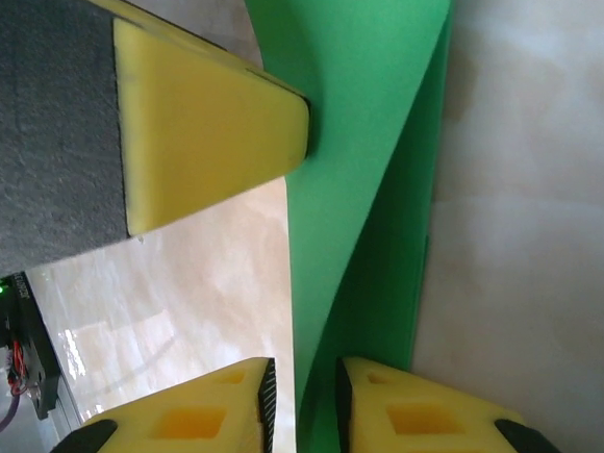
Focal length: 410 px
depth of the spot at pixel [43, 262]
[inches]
Roughly 2.9 in.
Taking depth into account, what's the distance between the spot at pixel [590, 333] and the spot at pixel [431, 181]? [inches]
Roughly 1.4 in.
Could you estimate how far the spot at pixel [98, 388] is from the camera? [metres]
Roughly 0.242 m.
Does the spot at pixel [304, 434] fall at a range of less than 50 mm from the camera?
Nope.
